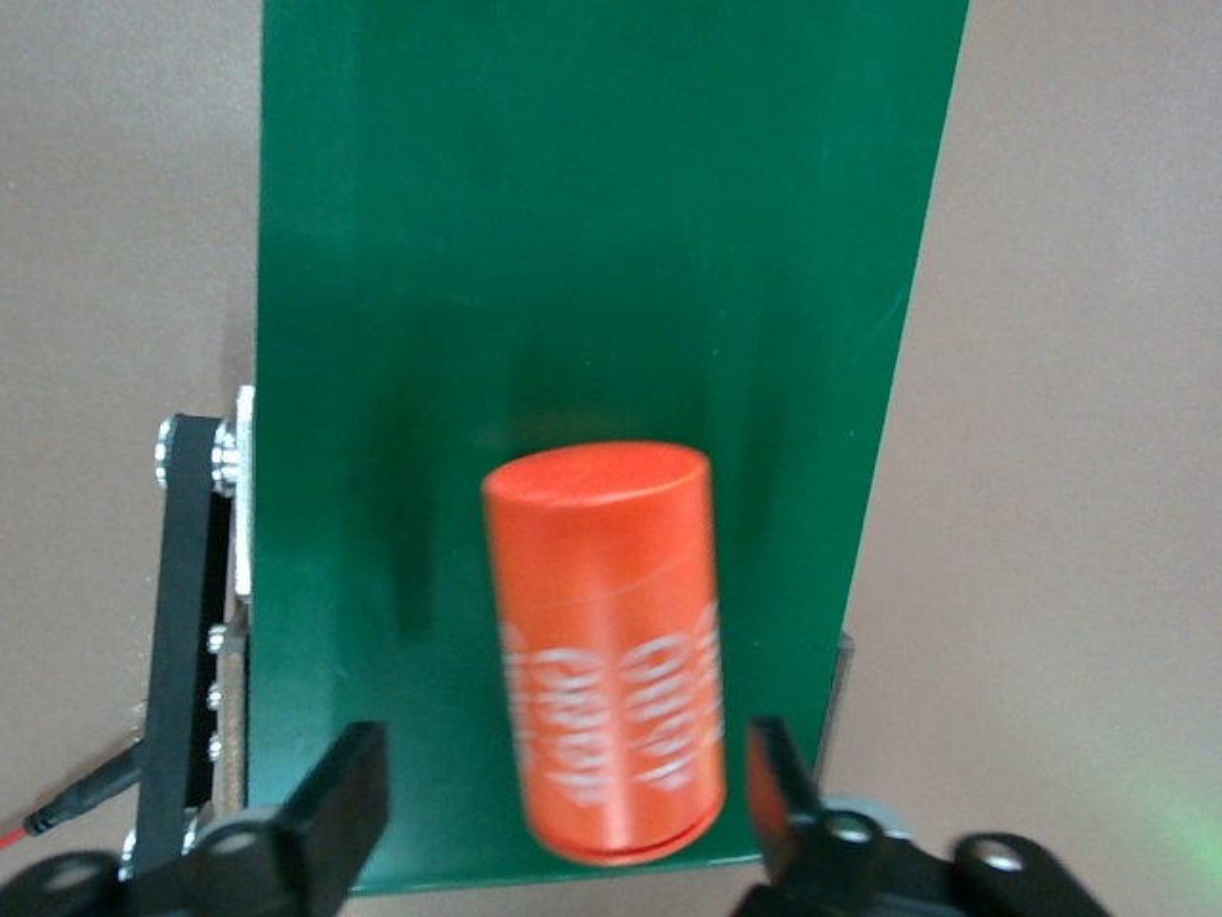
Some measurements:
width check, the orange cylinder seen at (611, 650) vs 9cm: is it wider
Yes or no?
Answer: no
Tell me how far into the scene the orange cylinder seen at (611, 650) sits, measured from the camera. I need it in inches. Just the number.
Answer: 5.8
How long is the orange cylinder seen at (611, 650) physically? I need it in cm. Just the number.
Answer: 9.2
